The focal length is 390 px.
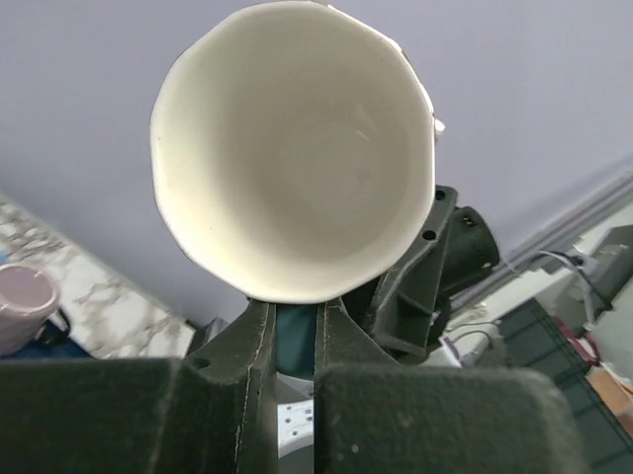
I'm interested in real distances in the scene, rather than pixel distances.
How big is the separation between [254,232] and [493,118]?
0.586 metres

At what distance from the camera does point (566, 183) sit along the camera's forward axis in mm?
657

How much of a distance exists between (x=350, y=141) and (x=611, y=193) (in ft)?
2.340

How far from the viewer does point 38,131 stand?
603 millimetres

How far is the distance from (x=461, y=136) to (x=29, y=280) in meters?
0.634

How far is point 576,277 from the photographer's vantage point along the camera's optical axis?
2.138 ft

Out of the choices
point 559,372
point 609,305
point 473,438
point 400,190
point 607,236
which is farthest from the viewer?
point 559,372

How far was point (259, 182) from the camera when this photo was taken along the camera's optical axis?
5.15 inches

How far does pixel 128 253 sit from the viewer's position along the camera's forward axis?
71.8 cm

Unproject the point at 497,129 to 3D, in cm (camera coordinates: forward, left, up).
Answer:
(60.7, -28.2, 17.7)

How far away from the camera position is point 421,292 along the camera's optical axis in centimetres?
21.9

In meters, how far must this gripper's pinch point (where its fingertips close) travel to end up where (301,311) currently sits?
0.039

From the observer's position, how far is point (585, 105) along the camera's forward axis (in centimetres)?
59.3

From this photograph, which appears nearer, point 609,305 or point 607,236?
point 609,305

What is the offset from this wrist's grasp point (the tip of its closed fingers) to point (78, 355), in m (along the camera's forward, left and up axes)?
(0.388, 0.331, -0.140)

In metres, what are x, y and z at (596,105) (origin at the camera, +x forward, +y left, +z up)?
(0.594, -0.431, 0.212)

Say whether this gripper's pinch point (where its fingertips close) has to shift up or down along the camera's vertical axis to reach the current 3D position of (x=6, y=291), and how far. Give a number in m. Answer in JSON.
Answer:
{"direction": "down", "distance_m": 0.039}

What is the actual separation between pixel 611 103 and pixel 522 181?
16.7cm

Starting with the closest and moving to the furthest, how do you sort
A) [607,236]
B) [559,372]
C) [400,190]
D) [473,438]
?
[473,438]
[400,190]
[607,236]
[559,372]

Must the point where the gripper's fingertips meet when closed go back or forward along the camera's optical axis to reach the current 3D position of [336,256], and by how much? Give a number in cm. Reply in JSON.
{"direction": "back", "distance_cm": 2.9}

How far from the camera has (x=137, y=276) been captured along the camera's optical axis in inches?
29.25

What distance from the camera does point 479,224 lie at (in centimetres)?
30.5

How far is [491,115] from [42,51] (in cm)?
66.8

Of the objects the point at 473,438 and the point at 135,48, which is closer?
the point at 473,438

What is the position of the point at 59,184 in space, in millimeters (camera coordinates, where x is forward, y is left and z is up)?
(646, 437, 97)

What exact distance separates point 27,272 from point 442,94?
61.2 cm

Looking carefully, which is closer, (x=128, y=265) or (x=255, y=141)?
(x=255, y=141)
